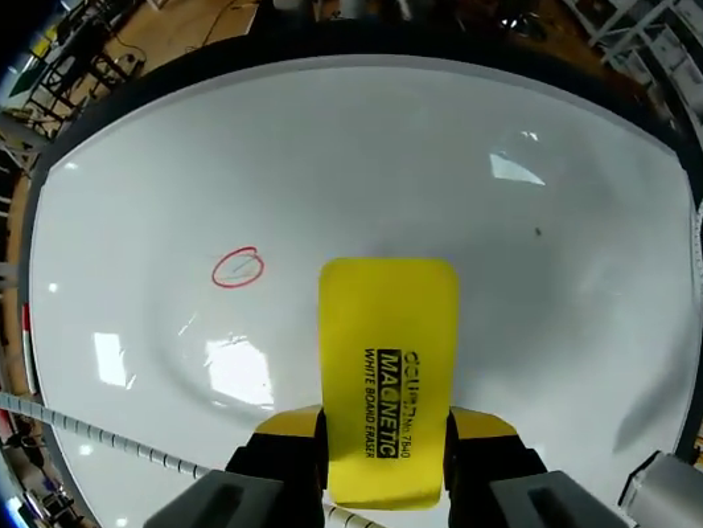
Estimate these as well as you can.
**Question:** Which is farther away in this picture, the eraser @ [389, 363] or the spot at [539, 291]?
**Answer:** The spot at [539, 291]

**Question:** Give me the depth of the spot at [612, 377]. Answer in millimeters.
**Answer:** 131 millimeters

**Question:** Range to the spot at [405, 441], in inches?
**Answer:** 3.5 inches

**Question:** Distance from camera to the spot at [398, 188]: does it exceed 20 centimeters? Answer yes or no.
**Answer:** No

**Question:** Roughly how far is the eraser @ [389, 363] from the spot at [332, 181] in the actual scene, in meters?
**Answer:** 0.108 meters

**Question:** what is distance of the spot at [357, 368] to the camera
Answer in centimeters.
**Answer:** 9.2 centimeters

